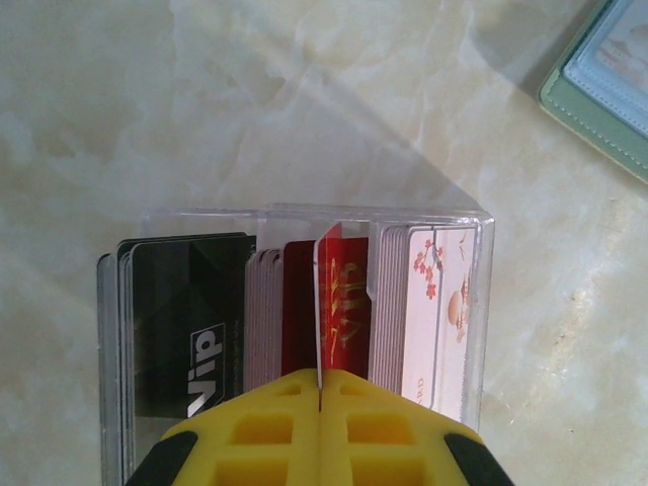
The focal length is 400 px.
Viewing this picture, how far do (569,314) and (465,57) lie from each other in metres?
0.114

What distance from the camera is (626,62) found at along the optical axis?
14.5 cm

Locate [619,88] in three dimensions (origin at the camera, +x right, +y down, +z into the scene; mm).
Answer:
(112, -58, 146)

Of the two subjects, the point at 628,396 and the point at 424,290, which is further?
the point at 628,396

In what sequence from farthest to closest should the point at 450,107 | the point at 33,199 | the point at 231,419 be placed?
the point at 33,199, the point at 450,107, the point at 231,419

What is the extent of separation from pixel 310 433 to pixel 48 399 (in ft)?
0.626

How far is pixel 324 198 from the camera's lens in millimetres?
171

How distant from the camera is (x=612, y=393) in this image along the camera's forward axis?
0.542 feet

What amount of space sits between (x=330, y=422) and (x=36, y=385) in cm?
19.3

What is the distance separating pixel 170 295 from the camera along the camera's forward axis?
0.109m

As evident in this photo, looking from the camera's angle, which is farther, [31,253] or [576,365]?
[31,253]

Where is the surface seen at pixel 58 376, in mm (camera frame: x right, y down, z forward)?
(-127, 63, 193)

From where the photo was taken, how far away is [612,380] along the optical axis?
0.540ft

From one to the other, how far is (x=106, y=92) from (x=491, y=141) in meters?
0.168

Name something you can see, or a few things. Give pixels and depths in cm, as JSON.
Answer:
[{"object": "red card", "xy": [342, 304], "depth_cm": 11.5}, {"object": "tray", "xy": [480, 232], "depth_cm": 16.3}]

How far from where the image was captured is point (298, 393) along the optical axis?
0.081 metres

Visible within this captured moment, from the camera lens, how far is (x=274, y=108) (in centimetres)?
17.0

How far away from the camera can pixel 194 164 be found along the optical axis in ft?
0.577
